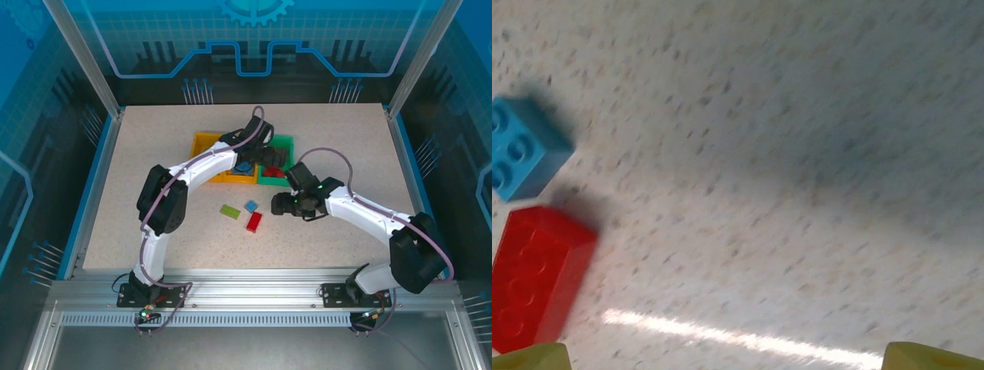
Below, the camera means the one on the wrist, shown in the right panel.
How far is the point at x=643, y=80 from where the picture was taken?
16.6 centimetres

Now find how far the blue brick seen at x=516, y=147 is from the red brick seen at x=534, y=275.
5.2 centimetres

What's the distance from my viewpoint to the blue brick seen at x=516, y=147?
15.9 centimetres

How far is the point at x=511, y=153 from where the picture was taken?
15.9 centimetres

